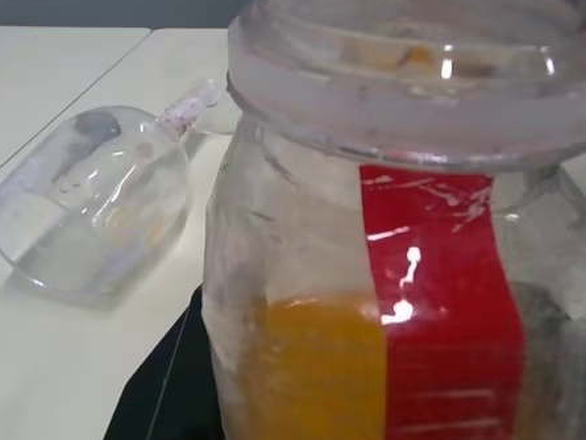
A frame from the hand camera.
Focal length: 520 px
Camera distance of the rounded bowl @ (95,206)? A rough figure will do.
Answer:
about 25 centimetres
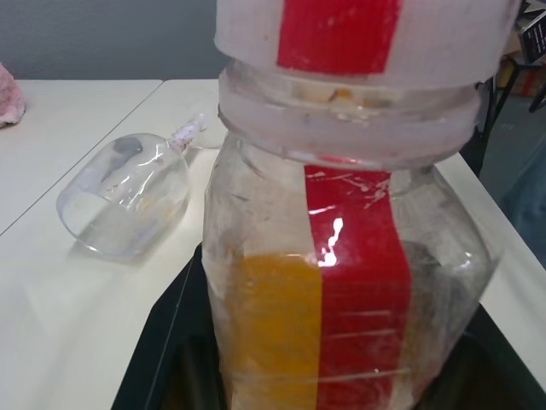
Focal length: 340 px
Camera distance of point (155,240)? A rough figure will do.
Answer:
about 26 centimetres
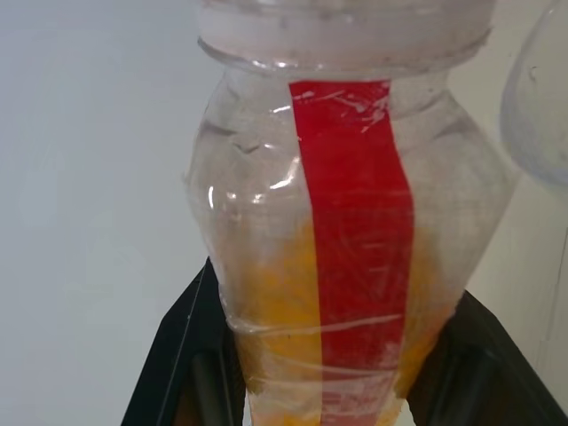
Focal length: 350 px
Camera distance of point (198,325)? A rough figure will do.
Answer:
about 6 centimetres
